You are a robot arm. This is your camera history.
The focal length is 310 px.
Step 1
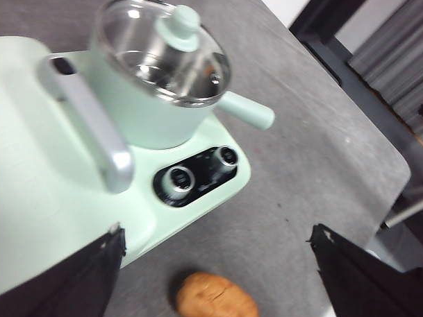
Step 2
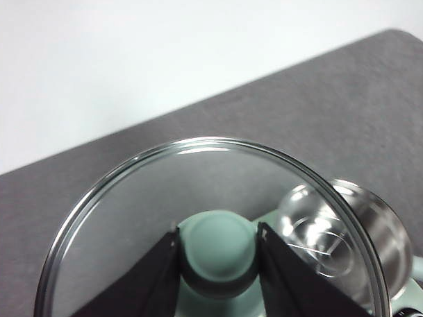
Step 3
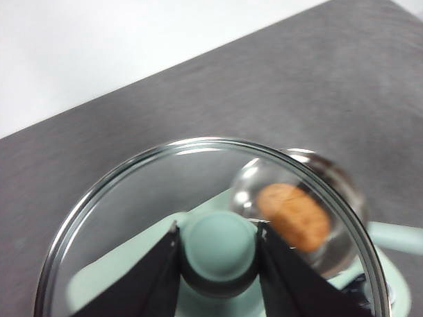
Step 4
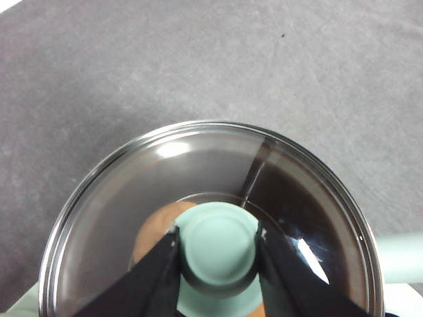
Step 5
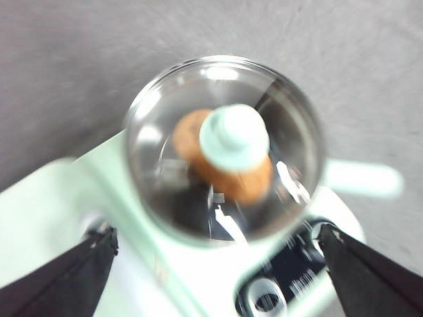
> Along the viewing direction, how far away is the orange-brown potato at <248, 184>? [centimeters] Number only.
24.2
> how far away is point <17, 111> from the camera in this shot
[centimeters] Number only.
37.6
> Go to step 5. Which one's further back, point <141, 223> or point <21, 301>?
point <141, 223>
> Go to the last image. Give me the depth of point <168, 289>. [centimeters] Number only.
26.9
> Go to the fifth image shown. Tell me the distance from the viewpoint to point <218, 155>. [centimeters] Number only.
22.0
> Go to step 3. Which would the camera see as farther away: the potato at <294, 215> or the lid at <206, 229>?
potato
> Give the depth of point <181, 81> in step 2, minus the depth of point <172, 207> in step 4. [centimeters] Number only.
44.6
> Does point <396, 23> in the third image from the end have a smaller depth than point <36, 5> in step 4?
no
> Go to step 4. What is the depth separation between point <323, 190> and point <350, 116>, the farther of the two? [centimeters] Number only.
18.7
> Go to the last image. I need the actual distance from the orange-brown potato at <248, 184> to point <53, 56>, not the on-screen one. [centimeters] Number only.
31.5
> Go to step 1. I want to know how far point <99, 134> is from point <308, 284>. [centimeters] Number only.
35.6
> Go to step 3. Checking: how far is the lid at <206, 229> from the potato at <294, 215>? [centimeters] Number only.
22.1
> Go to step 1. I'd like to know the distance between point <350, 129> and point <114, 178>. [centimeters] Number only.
67.2
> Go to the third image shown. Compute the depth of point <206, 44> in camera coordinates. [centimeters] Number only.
67.5
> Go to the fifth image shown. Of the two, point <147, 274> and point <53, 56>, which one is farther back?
point <53, 56>
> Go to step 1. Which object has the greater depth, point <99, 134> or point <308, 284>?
point <308, 284>
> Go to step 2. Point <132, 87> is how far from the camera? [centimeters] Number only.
58.1
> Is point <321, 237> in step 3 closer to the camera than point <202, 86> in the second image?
yes
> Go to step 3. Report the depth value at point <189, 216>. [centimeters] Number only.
12.0
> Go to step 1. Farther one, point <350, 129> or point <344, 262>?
point <350, 129>
